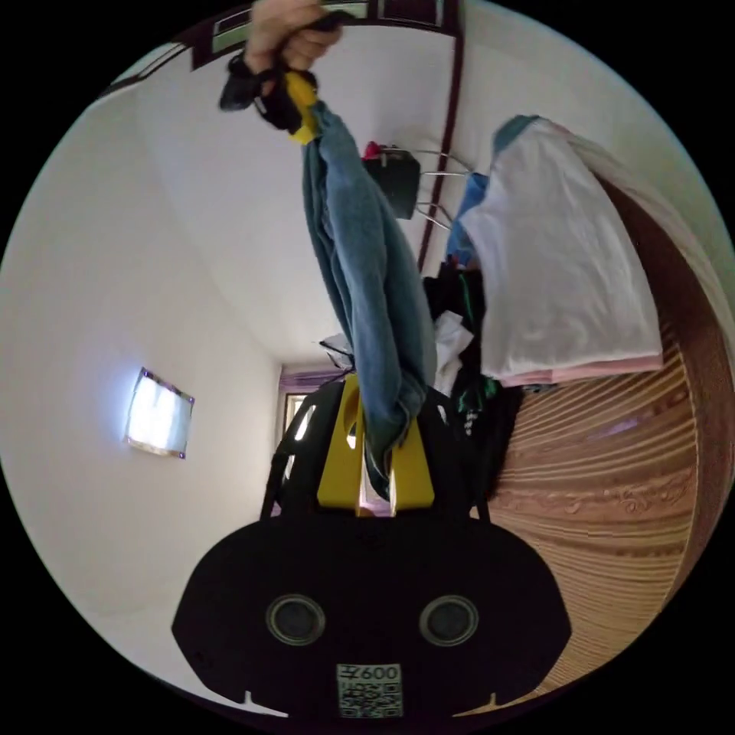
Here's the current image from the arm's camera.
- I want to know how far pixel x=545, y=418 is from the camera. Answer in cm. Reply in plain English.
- Roughly 16 cm.
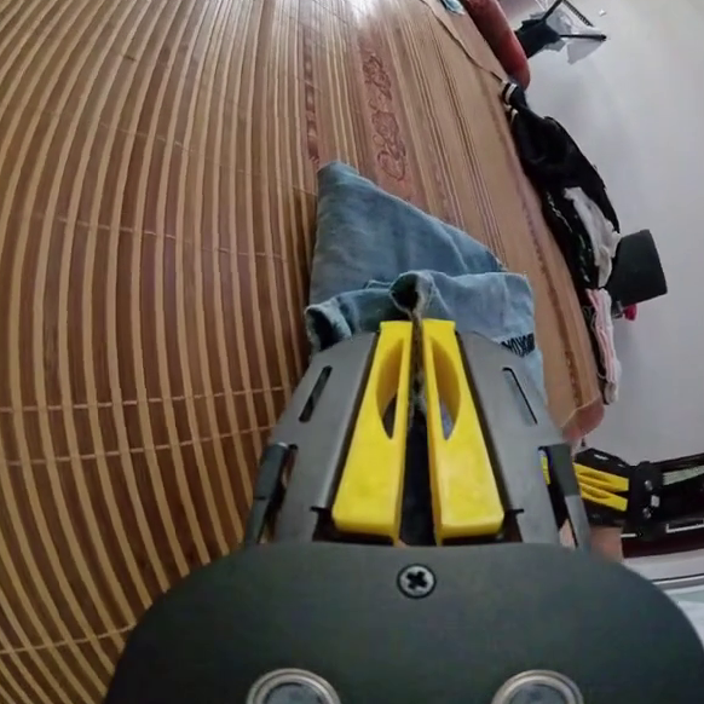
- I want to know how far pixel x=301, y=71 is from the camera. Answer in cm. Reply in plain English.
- Roughly 26 cm.
